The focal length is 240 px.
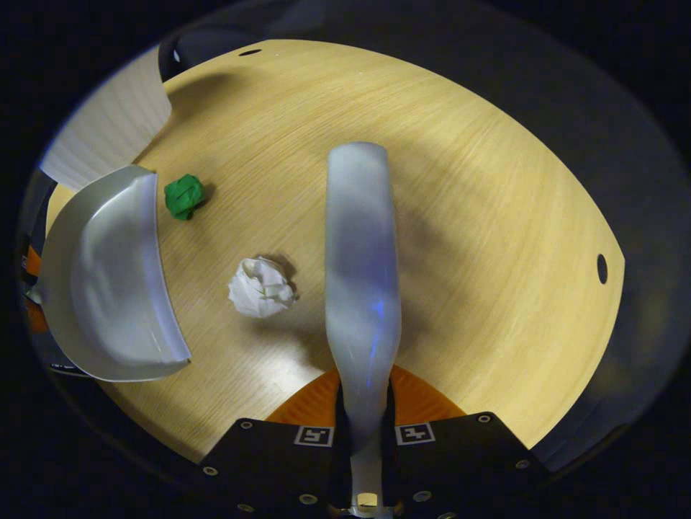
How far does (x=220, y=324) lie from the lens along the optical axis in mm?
143

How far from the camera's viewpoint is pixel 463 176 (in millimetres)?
166

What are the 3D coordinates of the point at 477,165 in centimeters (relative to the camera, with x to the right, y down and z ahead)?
(11.9, -9.9, 16.9)

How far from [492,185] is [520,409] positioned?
10.53 inches

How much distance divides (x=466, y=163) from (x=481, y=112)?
0.400 feet

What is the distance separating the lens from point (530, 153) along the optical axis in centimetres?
17.9

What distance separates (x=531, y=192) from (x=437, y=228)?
134 millimetres

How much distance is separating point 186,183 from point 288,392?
0.193 m

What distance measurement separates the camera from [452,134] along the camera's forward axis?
17.4 cm

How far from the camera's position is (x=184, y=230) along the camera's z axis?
152 mm

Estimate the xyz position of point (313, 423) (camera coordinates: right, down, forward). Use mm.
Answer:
(-13, 72, 67)

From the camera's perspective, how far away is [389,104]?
0.178 meters

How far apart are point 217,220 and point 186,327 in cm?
9.8

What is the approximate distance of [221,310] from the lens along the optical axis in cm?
14.5

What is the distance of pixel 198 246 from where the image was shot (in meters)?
0.150

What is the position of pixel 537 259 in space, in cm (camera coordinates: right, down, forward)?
(17.7, -0.2, 15.8)

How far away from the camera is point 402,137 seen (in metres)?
0.170

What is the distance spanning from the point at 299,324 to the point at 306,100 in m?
0.229
